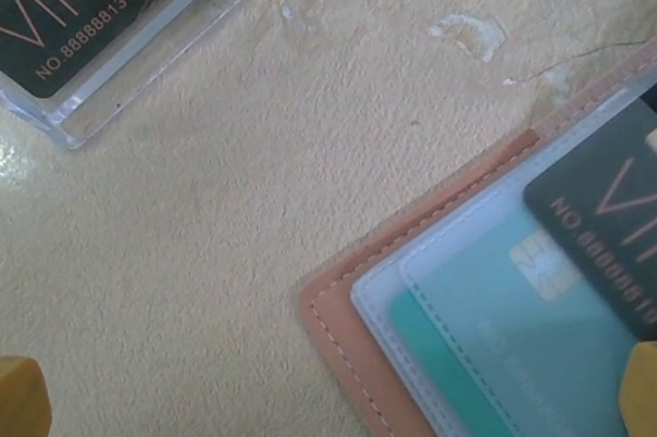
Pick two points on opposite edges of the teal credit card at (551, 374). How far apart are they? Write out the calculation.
True span ≈ 3.1 cm
Edges: (470, 432), (623, 324)
Span in the image = √((623 − 470)² + (432 − 324)²) = 187 px
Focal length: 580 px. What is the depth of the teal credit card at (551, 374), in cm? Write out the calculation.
Depth = focal length × true span / span in the image = 580 × 3.1 / 187 = 9.6 cm
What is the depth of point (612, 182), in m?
0.099
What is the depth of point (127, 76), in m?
0.135
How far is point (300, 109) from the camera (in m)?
0.126
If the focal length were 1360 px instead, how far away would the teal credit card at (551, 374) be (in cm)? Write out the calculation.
Depth = focal length × true span / span in the image = 1360 × 3.1 / 187 = 22.5 cm
